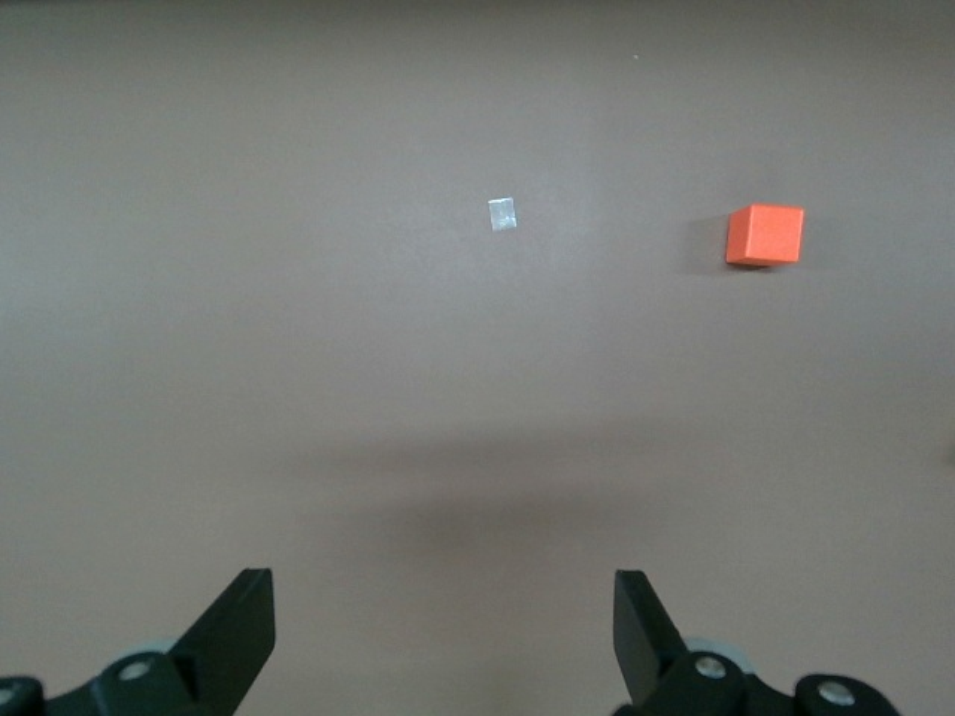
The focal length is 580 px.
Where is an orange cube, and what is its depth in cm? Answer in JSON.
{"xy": [766, 236], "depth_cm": 51.6}
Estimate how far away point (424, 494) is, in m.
0.596
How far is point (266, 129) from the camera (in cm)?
56.3
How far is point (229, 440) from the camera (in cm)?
59.4
